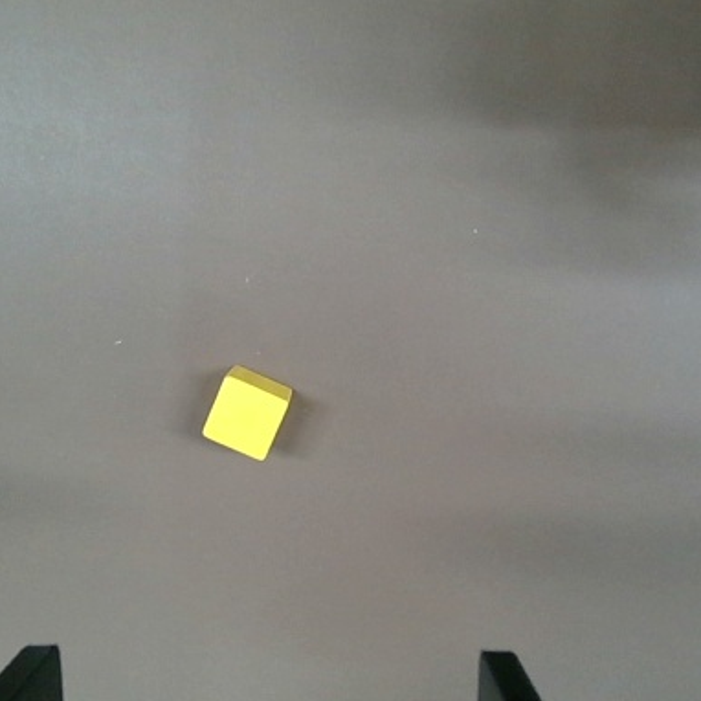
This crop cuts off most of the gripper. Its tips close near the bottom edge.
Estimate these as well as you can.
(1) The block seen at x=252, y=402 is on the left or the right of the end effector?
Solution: Left, that's it.
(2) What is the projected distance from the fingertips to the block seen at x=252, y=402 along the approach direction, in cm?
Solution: 35.5 cm forward.
